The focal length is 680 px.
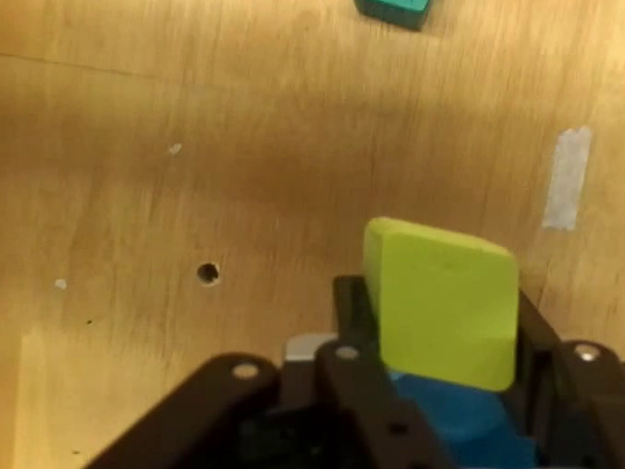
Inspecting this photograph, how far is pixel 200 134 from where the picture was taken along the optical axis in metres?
0.30

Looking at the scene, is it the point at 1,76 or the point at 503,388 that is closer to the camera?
the point at 503,388

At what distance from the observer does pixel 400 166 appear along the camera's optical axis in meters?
0.28

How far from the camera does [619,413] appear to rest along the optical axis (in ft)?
0.33

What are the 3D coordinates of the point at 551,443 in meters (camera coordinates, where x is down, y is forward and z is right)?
(0.040, 0.128, 0.046)

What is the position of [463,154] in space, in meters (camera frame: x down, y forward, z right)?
(-0.033, 0.281, 0.062)

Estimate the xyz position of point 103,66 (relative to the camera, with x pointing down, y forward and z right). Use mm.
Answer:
(-73, 299, -91)

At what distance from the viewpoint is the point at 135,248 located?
30.6 centimetres

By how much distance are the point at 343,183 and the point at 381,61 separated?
52 mm

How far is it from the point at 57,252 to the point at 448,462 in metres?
0.26

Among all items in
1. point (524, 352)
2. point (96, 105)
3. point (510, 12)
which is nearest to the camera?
point (524, 352)

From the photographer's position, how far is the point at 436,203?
284 millimetres

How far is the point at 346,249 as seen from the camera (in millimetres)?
292

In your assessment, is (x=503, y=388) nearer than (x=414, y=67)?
Yes

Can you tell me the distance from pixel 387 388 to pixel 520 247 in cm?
19.1

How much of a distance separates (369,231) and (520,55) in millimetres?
146

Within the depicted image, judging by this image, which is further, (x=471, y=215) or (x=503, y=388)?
(x=471, y=215)

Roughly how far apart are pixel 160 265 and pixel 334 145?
95mm

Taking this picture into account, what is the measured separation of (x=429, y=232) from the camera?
157 millimetres

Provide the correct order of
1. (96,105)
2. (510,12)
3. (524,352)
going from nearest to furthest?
1. (524,352)
2. (510,12)
3. (96,105)

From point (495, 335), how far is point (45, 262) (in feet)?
0.76

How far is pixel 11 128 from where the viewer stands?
12.13 inches

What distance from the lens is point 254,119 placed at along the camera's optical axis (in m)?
0.29
